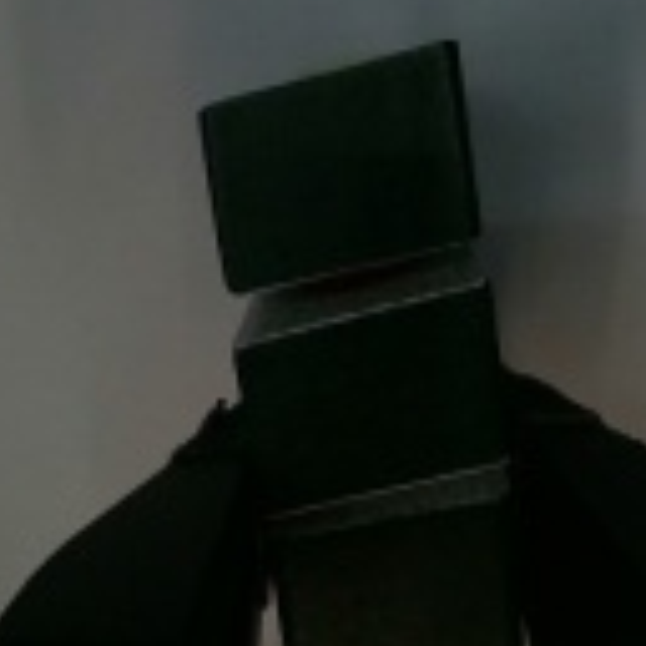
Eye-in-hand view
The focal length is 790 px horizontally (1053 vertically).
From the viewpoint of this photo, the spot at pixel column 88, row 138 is 162 mm away.
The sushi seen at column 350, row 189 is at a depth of 103 mm.
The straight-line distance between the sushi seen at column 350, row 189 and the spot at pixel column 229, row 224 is 17 mm.
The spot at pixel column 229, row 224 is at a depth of 107 mm.
